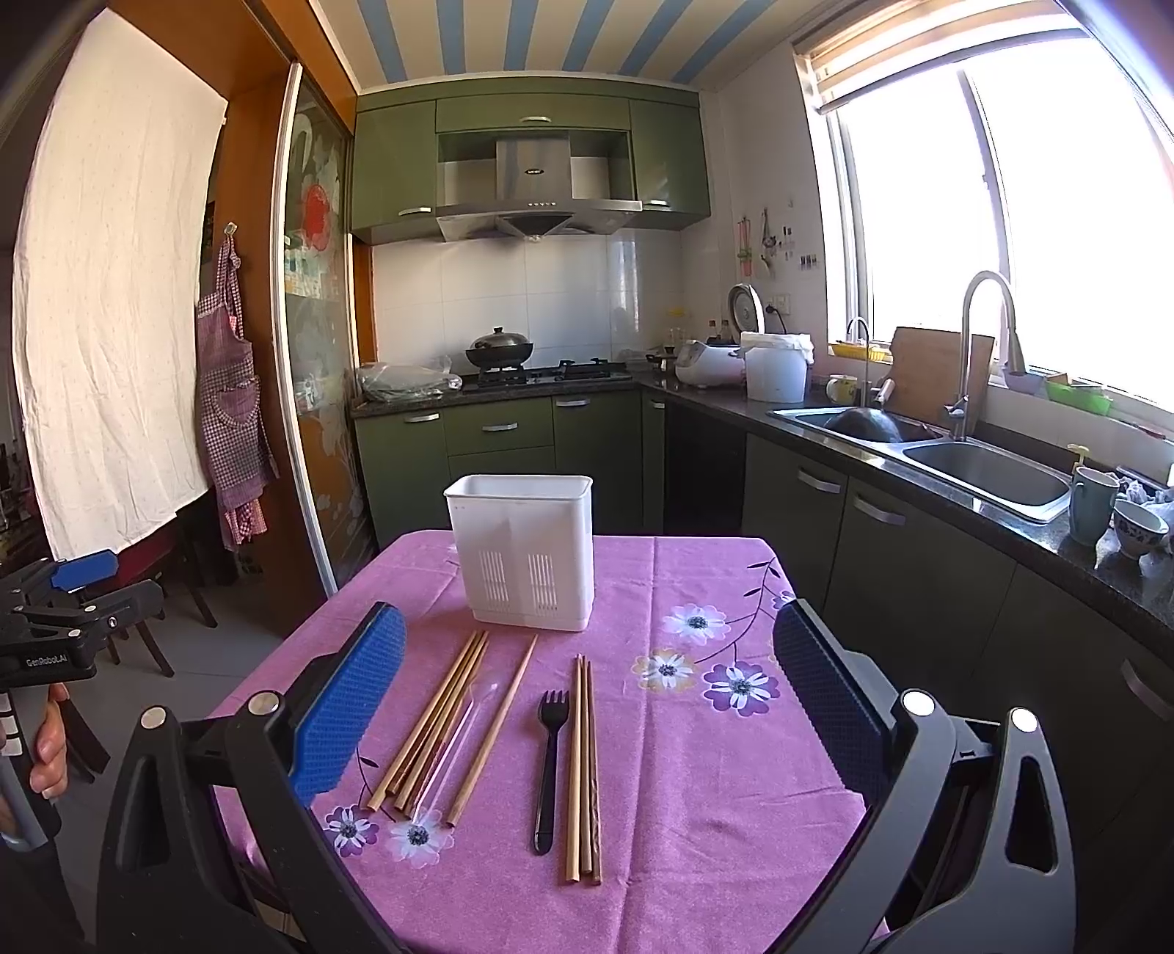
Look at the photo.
### Let me know the depth of the black fork seen at (548, 763). (in cm) Format: JSON
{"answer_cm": 30.1}

### Can you tell whether the white caddy seen at (520, 552) is broader than 10 cm? Format: JSON
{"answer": true}

